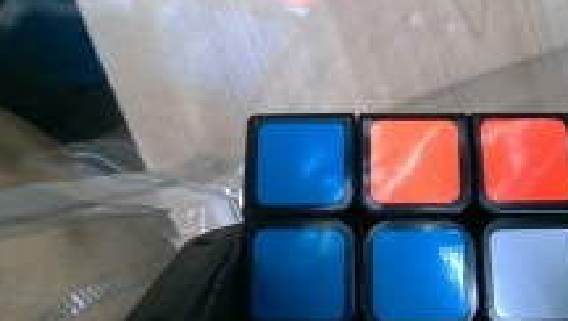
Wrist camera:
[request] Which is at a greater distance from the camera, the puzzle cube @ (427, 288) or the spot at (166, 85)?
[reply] the spot at (166, 85)
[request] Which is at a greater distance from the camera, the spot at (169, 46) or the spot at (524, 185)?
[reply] the spot at (169, 46)
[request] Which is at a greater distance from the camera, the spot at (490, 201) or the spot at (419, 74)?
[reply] the spot at (419, 74)
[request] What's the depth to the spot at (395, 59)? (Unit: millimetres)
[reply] It's 192 mm away.
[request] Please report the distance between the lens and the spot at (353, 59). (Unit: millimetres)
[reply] That's 196 mm.
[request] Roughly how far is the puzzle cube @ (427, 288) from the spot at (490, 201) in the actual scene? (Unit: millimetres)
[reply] About 18 mm, straight-line.
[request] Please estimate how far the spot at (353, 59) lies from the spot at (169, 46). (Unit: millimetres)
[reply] About 65 mm.
